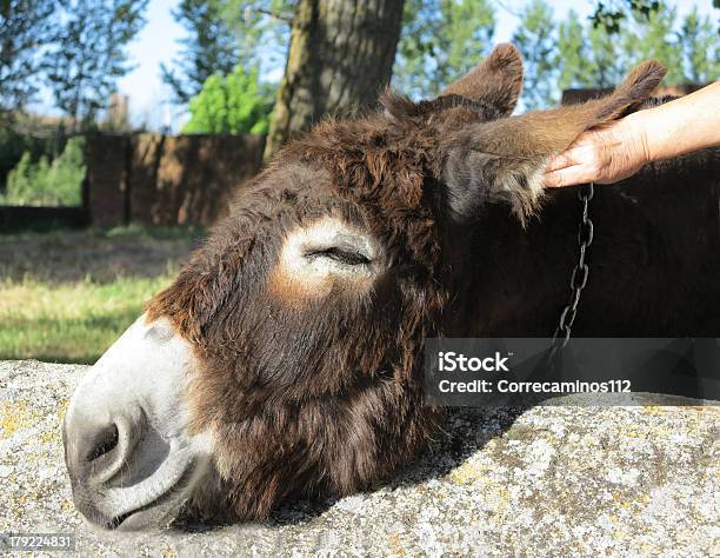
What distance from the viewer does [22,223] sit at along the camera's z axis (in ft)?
64.9

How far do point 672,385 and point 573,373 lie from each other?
1.47ft

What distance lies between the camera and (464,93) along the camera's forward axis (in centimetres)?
347

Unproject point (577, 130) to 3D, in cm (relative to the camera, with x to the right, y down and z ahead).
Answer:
(61, -42, 228)

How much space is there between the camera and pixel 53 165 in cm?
2717

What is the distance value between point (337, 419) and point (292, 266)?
1.56ft

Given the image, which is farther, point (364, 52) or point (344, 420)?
point (364, 52)

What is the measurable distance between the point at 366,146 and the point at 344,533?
116 cm

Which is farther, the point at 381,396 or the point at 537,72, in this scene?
the point at 537,72

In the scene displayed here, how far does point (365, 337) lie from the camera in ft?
7.90

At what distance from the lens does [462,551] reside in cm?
211

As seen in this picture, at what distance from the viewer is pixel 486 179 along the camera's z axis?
2512 mm

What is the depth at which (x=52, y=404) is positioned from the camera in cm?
290

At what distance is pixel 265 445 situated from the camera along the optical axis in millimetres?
2320

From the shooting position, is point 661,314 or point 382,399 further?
point 661,314

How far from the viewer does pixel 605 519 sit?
6.98 feet

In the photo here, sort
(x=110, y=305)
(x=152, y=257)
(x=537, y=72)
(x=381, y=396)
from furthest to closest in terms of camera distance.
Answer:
(x=537, y=72) → (x=152, y=257) → (x=110, y=305) → (x=381, y=396)

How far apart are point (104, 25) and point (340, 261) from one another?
22.2 m

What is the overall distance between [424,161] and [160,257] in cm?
1168

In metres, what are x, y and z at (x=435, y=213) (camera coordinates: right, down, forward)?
(0.24, -0.20, 2.52)

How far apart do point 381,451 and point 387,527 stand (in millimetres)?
258

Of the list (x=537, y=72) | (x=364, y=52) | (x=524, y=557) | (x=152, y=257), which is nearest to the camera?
(x=524, y=557)

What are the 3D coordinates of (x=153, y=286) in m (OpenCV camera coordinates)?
(-2.54, 0.09, 9.91)
